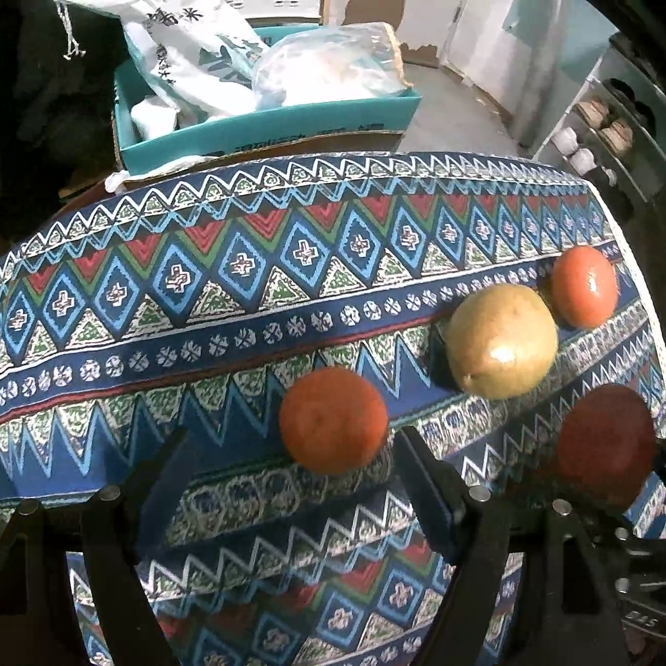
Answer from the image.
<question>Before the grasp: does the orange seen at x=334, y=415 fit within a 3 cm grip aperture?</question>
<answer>nope</answer>
